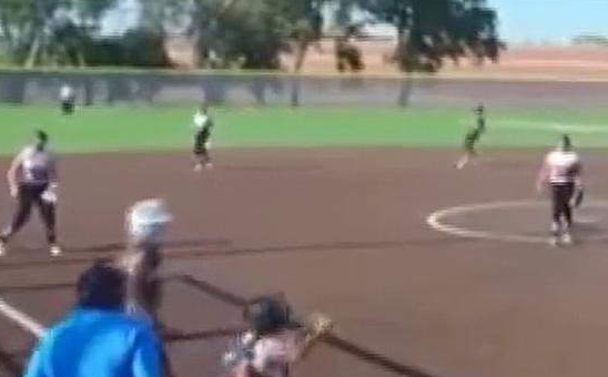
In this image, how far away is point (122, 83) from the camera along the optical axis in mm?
54831

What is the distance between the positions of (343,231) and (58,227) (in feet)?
14.1

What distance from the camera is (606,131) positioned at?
49674 mm

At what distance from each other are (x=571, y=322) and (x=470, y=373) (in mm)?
3000

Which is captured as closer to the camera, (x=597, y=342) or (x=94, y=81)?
(x=597, y=342)

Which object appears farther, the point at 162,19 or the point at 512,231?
the point at 162,19

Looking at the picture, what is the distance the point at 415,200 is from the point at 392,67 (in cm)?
2603

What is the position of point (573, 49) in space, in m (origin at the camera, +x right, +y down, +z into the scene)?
(10.31, -5.33, 58.07)

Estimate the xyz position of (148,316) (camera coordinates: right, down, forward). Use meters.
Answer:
(-0.80, 0.66, 7.79)

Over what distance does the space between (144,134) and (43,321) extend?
31751 mm

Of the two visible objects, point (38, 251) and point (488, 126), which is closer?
point (38, 251)

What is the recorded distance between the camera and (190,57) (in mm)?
57838

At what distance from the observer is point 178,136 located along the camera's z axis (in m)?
45.6

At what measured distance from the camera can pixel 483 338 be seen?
14.0 metres

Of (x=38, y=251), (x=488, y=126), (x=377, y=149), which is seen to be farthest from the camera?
(x=488, y=126)

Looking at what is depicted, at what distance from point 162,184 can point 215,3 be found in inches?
1093

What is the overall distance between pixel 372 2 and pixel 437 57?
4.26 metres

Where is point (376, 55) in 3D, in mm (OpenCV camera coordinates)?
(2631, -4800, 54815)

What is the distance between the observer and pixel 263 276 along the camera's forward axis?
1785 centimetres

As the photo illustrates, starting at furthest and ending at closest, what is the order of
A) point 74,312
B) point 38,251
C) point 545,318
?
point 38,251 > point 545,318 > point 74,312

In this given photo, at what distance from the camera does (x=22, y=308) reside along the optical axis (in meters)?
15.2

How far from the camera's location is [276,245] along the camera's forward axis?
20915 mm

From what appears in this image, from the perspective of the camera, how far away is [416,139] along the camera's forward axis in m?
46.2
